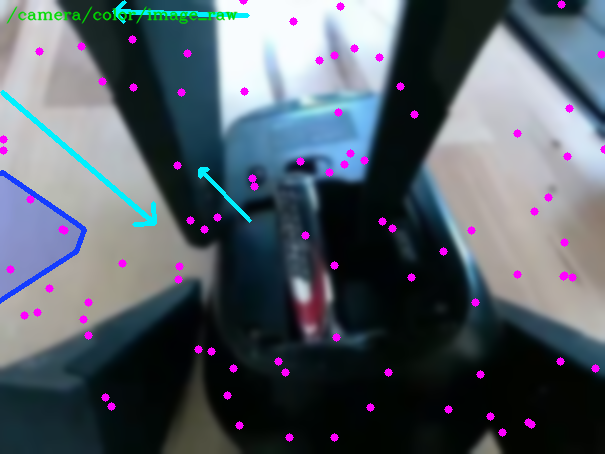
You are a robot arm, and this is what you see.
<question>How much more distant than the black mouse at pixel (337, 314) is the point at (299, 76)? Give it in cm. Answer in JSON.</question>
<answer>{"result_cm": 9.5}</answer>
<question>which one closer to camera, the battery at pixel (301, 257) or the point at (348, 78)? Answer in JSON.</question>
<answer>{"result": "battery at pixel (301, 257)"}</answer>
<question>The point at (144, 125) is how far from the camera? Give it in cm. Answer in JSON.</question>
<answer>{"result_cm": 6.9}</answer>
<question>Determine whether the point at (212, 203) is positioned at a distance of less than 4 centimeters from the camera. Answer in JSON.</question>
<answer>{"result": false}</answer>
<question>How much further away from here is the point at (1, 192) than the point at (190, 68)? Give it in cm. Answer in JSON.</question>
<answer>{"result_cm": 4.5}</answer>
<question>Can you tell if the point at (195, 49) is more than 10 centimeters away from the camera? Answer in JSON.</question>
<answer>{"result": false}</answer>
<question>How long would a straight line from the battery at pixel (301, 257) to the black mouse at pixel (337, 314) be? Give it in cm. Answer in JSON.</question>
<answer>{"result_cm": 1.3}</answer>
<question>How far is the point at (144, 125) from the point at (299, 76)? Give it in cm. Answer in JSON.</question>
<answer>{"result_cm": 11.8}</answer>
